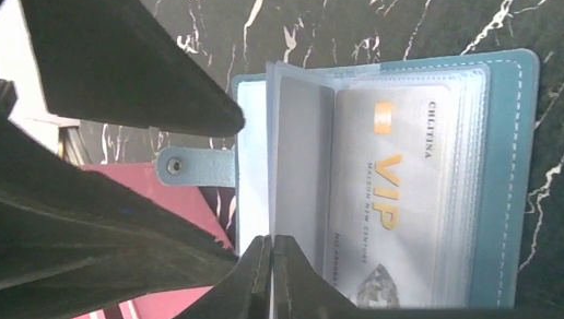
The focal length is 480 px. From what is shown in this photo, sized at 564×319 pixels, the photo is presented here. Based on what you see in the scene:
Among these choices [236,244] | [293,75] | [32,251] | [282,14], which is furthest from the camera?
[236,244]

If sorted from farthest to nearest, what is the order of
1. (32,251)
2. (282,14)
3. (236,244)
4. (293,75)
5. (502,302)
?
1. (236,244)
2. (282,14)
3. (293,75)
4. (502,302)
5. (32,251)

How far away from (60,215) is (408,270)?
0.113m

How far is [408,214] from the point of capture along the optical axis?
162mm

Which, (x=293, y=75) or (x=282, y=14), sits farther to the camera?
(x=282, y=14)

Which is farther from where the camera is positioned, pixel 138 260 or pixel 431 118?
pixel 431 118

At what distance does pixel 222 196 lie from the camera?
0.296 metres

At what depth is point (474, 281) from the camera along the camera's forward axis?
148mm

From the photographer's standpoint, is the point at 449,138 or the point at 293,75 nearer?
the point at 449,138

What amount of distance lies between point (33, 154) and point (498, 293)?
0.133 m

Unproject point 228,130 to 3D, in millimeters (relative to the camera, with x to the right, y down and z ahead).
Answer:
(-21, -11, 192)

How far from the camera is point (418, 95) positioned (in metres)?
0.158

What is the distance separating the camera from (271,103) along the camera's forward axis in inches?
6.80

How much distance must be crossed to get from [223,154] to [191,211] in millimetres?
62

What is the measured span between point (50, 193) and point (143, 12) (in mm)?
86

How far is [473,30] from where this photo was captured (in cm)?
15.2

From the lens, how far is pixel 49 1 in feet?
0.495

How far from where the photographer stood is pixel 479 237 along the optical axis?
0.146 m

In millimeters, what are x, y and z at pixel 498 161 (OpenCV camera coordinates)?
(65, 1, 141)

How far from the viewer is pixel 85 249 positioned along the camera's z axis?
125mm

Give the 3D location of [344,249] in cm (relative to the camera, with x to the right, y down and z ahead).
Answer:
(2.5, 3.6, 18.7)

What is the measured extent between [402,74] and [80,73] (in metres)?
0.115

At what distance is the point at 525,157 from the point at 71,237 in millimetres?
128
